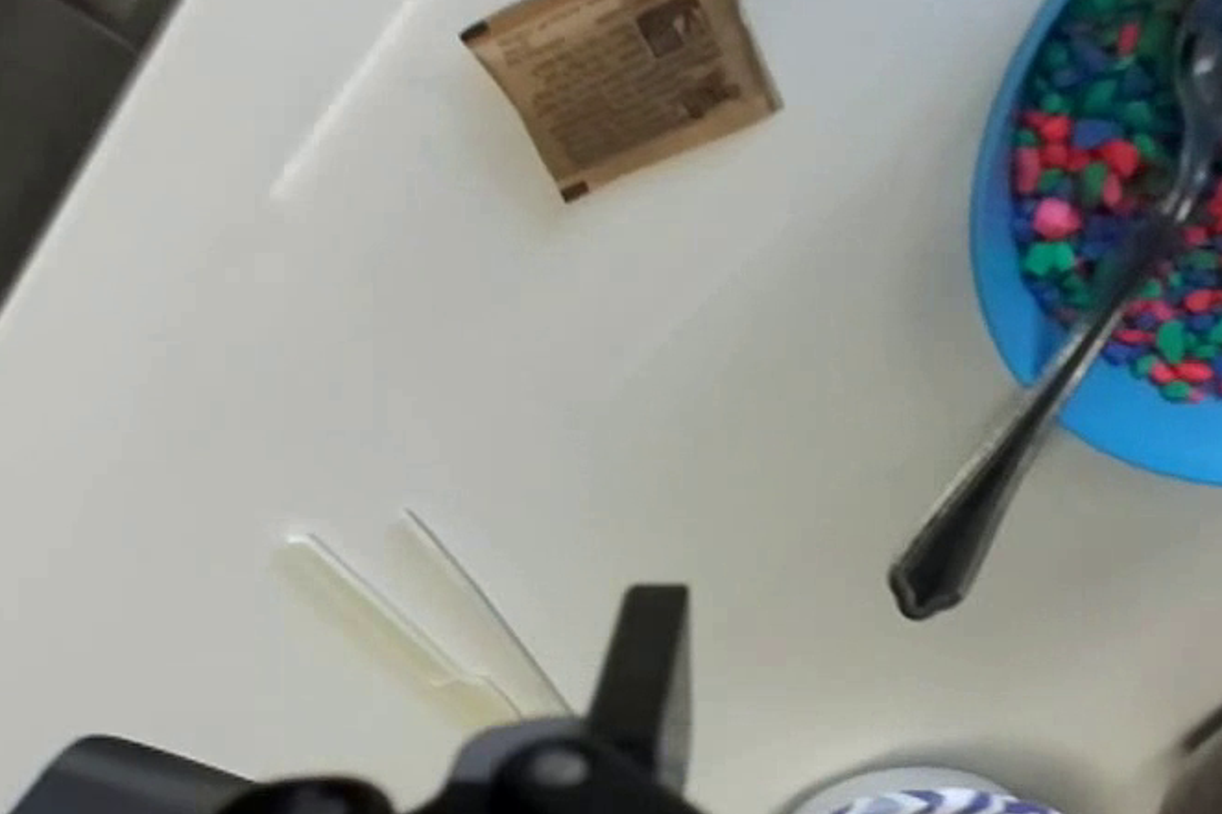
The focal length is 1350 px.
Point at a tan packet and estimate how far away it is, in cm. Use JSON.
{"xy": [617, 54], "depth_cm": 30.7}
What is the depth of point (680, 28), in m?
0.305
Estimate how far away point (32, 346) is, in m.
0.363
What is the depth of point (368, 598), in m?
0.446
